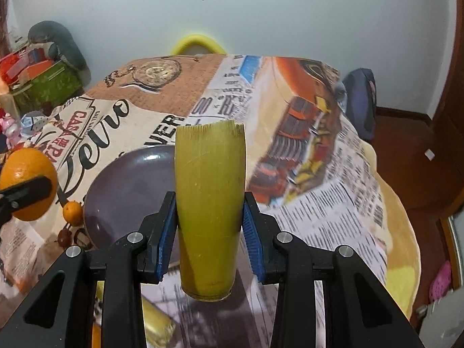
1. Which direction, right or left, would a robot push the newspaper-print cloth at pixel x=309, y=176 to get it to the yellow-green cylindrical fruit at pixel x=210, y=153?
Left.
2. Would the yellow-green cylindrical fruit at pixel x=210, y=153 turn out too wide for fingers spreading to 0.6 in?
Yes.
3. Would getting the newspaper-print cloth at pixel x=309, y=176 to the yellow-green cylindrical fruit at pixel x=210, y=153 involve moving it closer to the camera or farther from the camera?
Closer.
